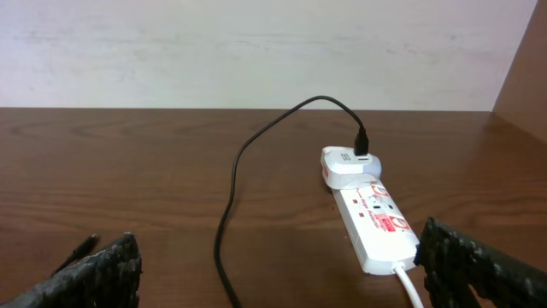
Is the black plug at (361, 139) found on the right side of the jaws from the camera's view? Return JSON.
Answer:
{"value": true}
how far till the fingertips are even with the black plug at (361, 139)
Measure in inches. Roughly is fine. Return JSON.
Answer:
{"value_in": 10}
